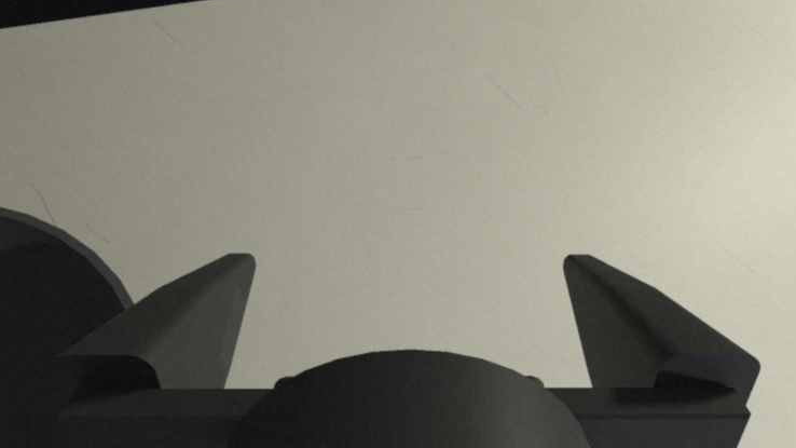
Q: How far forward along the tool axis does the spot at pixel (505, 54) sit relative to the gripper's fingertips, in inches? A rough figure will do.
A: Approx. 10in
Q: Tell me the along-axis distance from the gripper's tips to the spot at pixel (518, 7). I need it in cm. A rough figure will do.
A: Approx. 31cm
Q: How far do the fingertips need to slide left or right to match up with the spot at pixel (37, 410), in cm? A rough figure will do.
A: Left 14cm
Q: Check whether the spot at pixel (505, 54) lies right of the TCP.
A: Yes
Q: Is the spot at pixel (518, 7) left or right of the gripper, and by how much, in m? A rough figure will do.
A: Right 0.08m
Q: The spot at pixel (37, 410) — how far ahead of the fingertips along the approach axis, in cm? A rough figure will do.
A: Approx. 3cm
